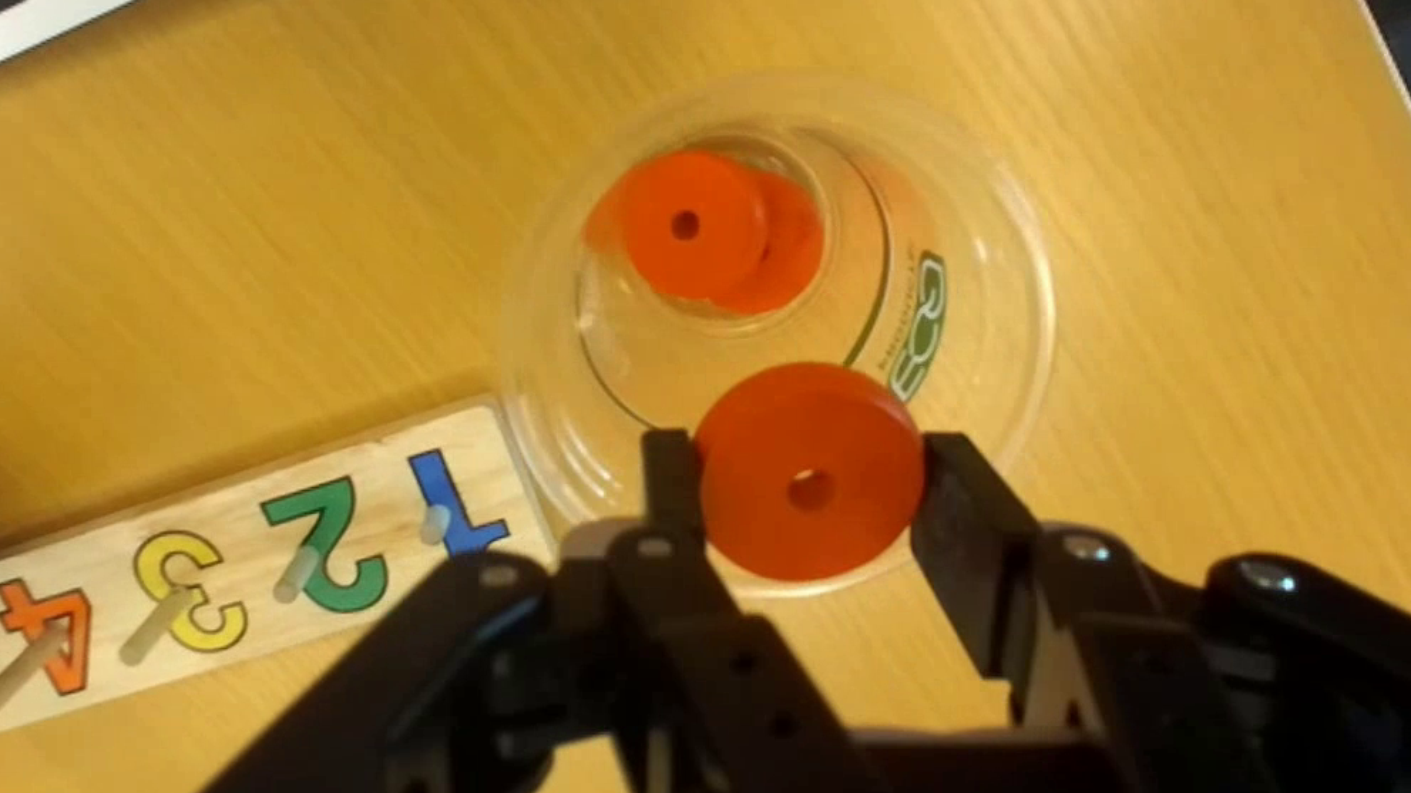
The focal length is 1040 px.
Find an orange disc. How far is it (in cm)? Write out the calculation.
Location: (808, 433)
Endpoints: (801, 364), (821, 578)
Size in the image = √((821 - 801)² + (578 - 364)²) = 215 px
Real size ≈ 3.5 cm
Distance from the camera = focal length · real size / size in the image = 1040 · 3.5 / 215 = 16.9 cm
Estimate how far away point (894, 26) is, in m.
0.267
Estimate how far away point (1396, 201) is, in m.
0.280
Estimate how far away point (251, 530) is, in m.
0.303
